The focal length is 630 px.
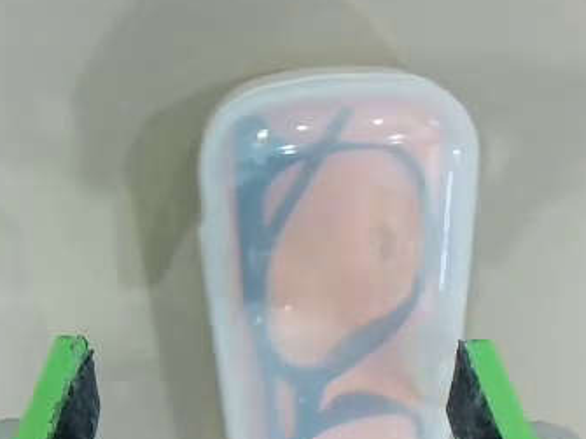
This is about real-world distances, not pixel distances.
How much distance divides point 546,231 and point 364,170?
6.2 cm

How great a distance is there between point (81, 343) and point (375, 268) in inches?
3.10

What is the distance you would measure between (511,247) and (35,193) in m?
0.13

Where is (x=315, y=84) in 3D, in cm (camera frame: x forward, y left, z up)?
(14.8, -0.5, 3.2)

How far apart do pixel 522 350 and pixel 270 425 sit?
8.4 cm

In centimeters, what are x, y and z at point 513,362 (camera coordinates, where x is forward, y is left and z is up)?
(19.6, -7.2, -4.7)

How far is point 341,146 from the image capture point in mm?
153

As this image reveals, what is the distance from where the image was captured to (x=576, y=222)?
0.578ft

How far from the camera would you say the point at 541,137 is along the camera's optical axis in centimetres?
16.3

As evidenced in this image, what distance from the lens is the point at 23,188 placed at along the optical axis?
6.11 inches

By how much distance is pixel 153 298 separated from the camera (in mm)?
173

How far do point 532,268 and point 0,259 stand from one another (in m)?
0.15

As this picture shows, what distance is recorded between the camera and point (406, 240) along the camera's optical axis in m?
0.17

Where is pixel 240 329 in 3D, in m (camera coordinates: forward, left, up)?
(0.173, 0.014, -0.030)

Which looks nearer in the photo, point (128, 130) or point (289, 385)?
point (128, 130)

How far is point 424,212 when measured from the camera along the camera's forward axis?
0.16 metres

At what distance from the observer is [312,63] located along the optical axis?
149mm

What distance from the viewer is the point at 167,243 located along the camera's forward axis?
0.544 ft

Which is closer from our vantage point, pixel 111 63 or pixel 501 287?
pixel 111 63

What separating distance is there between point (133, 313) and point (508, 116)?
4.57 inches

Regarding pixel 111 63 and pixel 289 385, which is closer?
pixel 111 63
